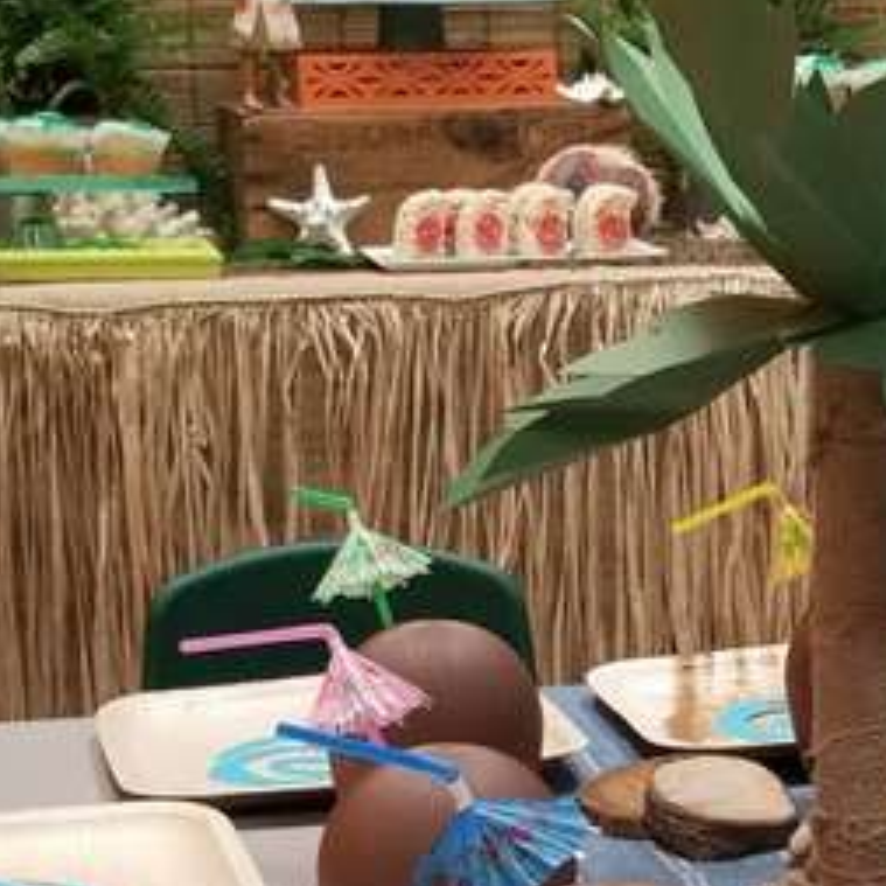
- Quick check: how far is the wooden crate at (393, 155) from point (471, 365) in m? Leave out the unit.
= 0.33
- How far into the scene is point (471, 365), counting from the camera in m? Leave out the unit.
= 3.22
- What's the camera depth reading for the wooden crate at (393, 155) in m? Leave out the unit.
= 3.49
- Estimate the camera's range to point (481, 351). Give it in m. Leave out the unit.
= 3.22
- Measure the straight-line distance from point (488, 267) to point (481, 351). Give it in m. Leave out the unit.
= 0.14
- So how far away from us is point (488, 267) in this picture in m? Leave out the unit.
= 3.34
